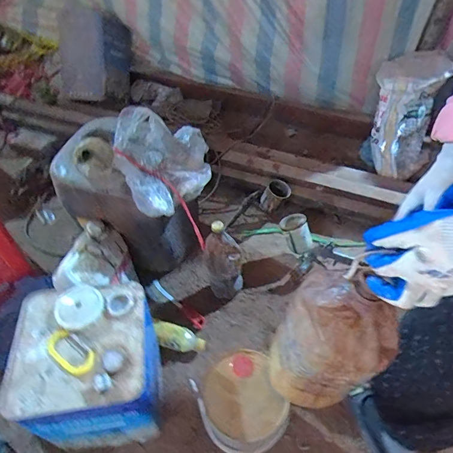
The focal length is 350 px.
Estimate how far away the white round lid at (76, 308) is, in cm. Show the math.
Edge pixels: (53, 309), (104, 309)
Real size ≈ 9.9 cm
Size in the image = 104 - 53 = 51 px
Depth = focal length * real size / size in the image = 350 * 9.9 / 51 = 67.9 cm
